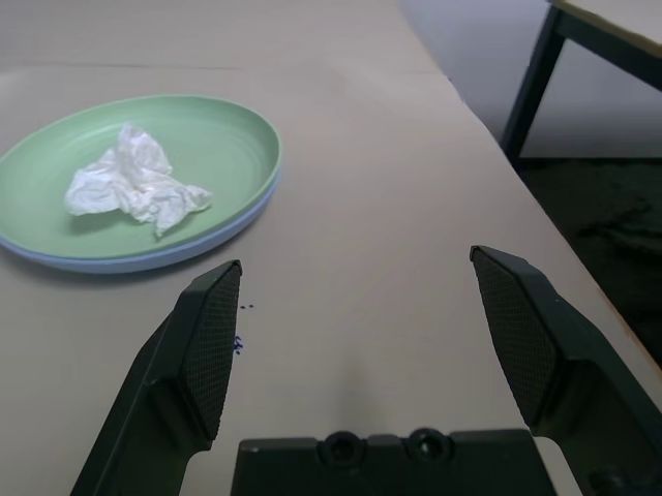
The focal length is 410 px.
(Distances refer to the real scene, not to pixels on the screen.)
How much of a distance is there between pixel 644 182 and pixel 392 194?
178.9 centimetres

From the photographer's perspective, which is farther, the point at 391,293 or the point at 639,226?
the point at 639,226

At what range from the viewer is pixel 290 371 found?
0.674ft

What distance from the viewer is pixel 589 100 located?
1452mm

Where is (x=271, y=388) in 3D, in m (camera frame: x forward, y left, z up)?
(0.198, 0.026, -0.069)

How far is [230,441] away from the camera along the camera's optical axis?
0.18m

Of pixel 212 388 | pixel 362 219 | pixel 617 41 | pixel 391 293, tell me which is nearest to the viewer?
pixel 212 388

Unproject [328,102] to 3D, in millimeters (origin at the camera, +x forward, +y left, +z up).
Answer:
(451, -4, 160)

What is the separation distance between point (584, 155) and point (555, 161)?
10.7cm

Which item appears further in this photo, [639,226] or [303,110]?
[639,226]

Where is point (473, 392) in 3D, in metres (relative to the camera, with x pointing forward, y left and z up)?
(0.203, -0.075, -0.073)

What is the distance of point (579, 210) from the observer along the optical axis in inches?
56.47

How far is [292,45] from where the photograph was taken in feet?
1.95

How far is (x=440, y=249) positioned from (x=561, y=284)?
0.08m

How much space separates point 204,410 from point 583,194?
1753mm

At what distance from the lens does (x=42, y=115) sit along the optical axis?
386 mm

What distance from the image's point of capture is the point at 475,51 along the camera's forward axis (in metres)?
1.35

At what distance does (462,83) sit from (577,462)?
1530 millimetres

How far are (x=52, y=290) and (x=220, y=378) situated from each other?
0.610 ft

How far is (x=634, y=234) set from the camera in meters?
1.35

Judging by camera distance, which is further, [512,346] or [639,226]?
[639,226]

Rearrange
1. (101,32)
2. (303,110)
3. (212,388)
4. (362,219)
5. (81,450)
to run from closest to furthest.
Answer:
(212,388)
(81,450)
(362,219)
(303,110)
(101,32)

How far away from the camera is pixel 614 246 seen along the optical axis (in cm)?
129.5
